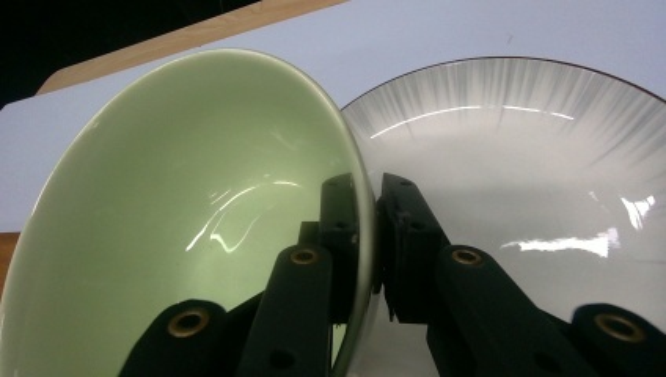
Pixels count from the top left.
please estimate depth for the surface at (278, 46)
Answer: around 324 millimetres
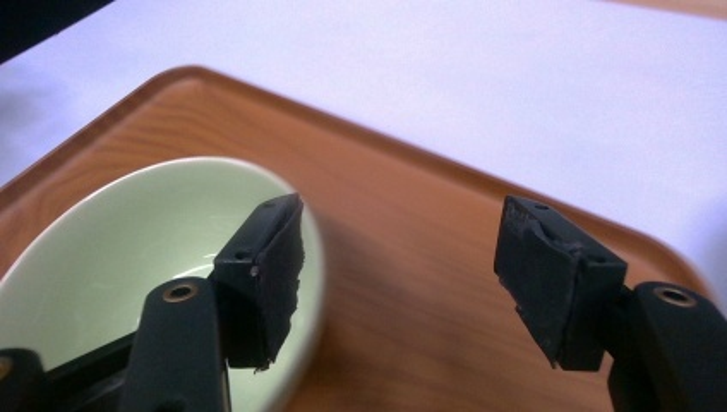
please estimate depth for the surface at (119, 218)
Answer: around 169 millimetres
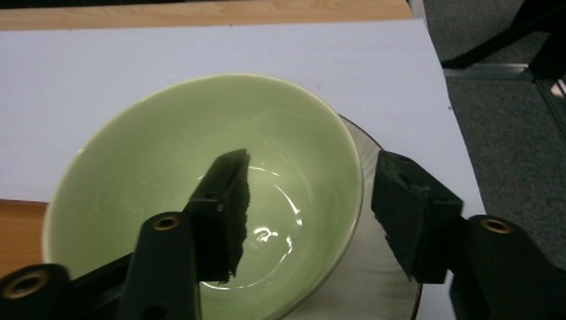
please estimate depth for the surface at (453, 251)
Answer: around 72 millimetres
